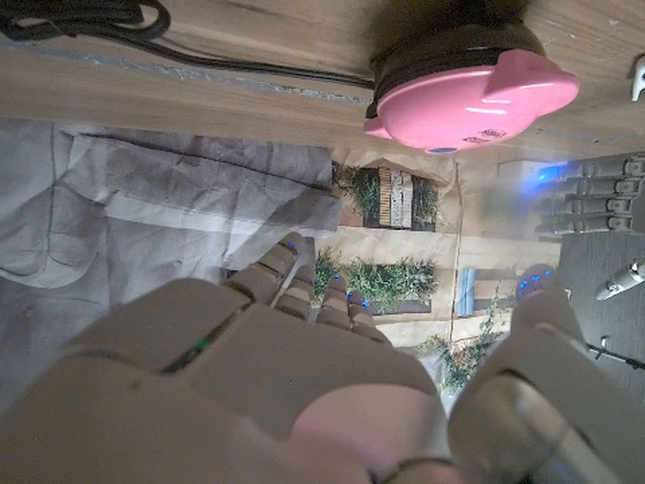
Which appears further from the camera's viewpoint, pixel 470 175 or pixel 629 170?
pixel 470 175

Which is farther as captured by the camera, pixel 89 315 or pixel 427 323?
pixel 427 323

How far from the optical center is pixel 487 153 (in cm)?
67.8

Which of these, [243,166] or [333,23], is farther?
[243,166]

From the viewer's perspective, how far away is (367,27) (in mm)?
217

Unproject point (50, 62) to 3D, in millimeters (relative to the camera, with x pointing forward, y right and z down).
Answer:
(302, -234, -144)

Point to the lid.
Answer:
[548, 82]

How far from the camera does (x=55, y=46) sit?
0.271 meters

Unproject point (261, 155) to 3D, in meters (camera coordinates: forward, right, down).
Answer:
(0.596, -0.112, -0.152)

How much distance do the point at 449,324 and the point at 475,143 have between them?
62.8 cm

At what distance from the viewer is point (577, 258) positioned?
1717 mm

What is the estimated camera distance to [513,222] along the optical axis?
82.1 cm

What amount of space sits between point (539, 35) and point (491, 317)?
76.3 cm

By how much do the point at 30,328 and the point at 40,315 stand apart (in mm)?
22

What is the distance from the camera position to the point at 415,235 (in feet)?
2.284

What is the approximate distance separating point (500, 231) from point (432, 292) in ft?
0.947

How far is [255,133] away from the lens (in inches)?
20.71

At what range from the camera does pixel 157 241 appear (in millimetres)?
544
